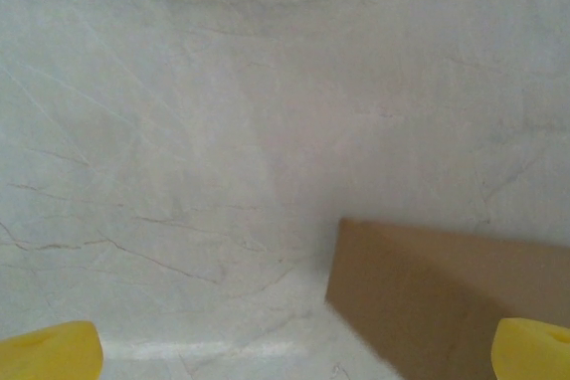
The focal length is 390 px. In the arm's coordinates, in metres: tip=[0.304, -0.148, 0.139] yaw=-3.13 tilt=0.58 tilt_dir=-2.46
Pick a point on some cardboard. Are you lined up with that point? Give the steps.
Cardboard: at (425, 295)
Spot straight below the gripper: (186, 240)
Error right in the image ≈ 0.074 m
Error up in the image ≈ -0.013 m
Image right, in the arm's axes = (cos(yaw), sin(yaw)) = (cos(-3.13), sin(-3.13)) = (-1.000, -0.012)
Image up, in the arm's axes = (-sin(yaw), cos(yaw)) = (0.012, -1.000)
Move = error right × image right + error up × image up = 0.074 × (-1.000, -0.012) + (-0.013) × (0.012, -1.000) = (-0.074, 0.012) m
New position = tip + move = (0.304, -0.148) + (-0.074, 0.012) = (0.230, -0.136) m
Distance to move = √((-0.074)² + 0.012²) = 0.075 m
Lined up (within 0.02 m)? 0.075 ≥ 0.02, so no
